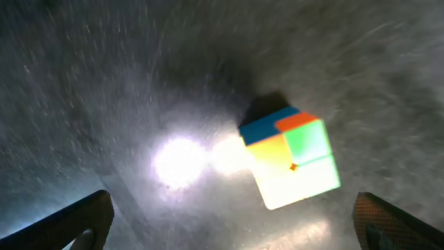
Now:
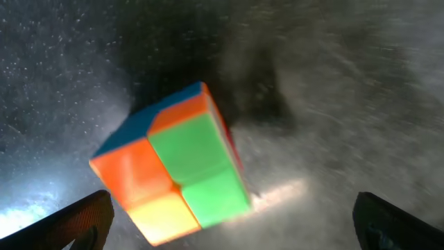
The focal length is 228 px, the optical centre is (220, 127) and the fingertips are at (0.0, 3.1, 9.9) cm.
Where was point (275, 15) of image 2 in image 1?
[341, 65]
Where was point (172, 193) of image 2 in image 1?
[290, 170]
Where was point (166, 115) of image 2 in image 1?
[287, 122]
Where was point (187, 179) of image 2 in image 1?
[301, 162]
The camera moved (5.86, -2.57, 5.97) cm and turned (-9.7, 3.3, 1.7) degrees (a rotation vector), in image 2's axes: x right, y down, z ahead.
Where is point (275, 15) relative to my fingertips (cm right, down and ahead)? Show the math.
Same point in image 1: (341, 65)
Lens distortion: small
Corrected for the turn = (341, 65) rotated by (9.7, -3.3, -1.7) degrees = (329, 20)
Disparity in x = 329 - 275 = 54 px
Pixels from centre = 329 - 220 = 109 px
Depth = (focal length * move right - pixels from centre * move ahead) / disparity = (228 * 5.86 - 109 * 5.97) / 54 = (1336.08 - 650.73) / 54 = 685.35 / 54 = 12.7 cm
Right of the camera = (x - centre x) * depth / focal length = (275 - 220) * 12.7 / 228 = 3.1 cm
Down from the camera = (y - centre y) * depth / focal length = (15 - 127) * 12.7 / 228 = -6.2 cm
Offset = (right, down, depth) - fingertips = (3.1, -6.2, 12.7) - (0.0, 3.1, 9.9) = (3.1, -9.3, 2.8) cm
Would closing now pinch that exact spot? no
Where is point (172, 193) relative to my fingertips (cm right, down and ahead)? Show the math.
Same point in image 1: (290, 170)
Lens distortion: small
Corrected for the turn = (290, 170) rotated by (9.7, -3.3, -1.7) degrees = (275, 129)
Disparity in x = 275 - 172 = 103 px
Pixels from centre = 275 - 220 = 55 px
Depth = (focal length * move right - pixels from centre * move ahead) / disparity = (228 * 5.86 - 55 * 5.97) / 103 = (1336.08 - 328.35) / 103 = 1007.73 / 103 = 9.8 cm
Right of the camera = (x - centre x) * depth / focal length = (172 - 220) * 9.8 / 228 = -2.1 cm
Down from the camera = (y - centre y) * depth / focal length = (193 - 127) * 9.8 / 228 = 2.8 cm
Offset = (right, down, depth) - fingertips = (-2.1, 2.8, 9.8) - (0.0, 3.1, 9.9) = (-2.1, -0.3, -0.1) cm
Would closing now pinch that exact spot? maybe
